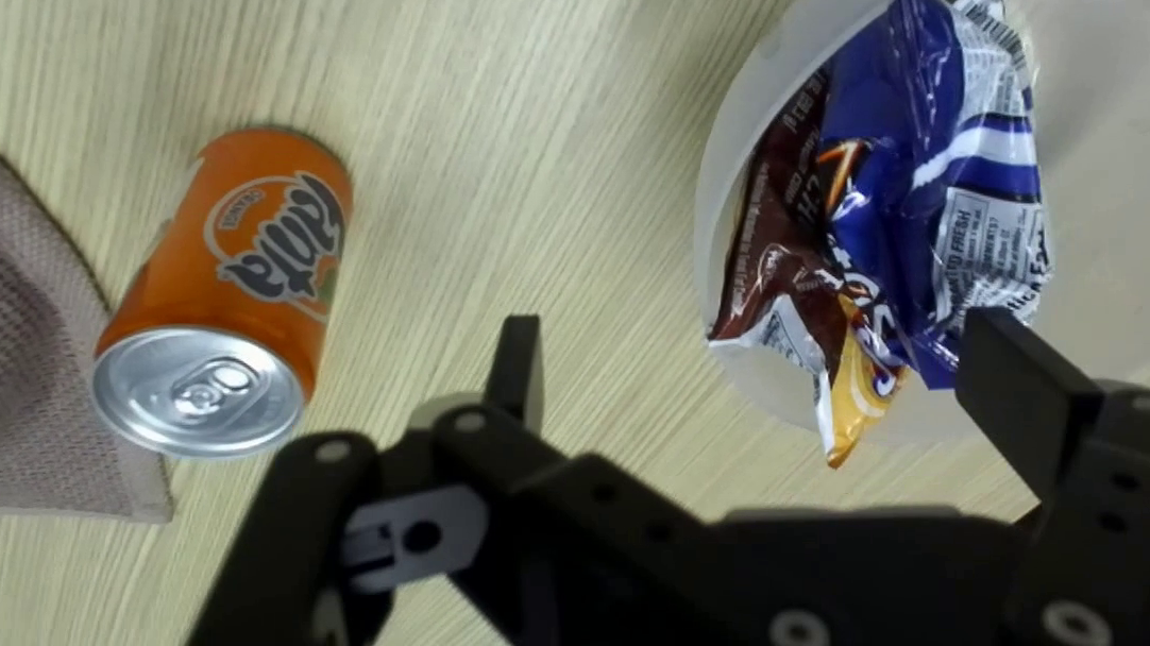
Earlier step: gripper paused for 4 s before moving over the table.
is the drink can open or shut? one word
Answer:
shut
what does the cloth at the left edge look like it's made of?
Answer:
woven fabric
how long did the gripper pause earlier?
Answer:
4 s
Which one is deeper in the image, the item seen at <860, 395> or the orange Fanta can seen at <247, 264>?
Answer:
the item seen at <860, 395>
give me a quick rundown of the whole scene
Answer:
An orange Fanta can lies on a light wood-grain surface, next to a pinkish-grey cloth at the left edge. On the right, a whitish round container holds shiny snack packets in blue, brown and yellow. The black gripper reaches in from the bottom.
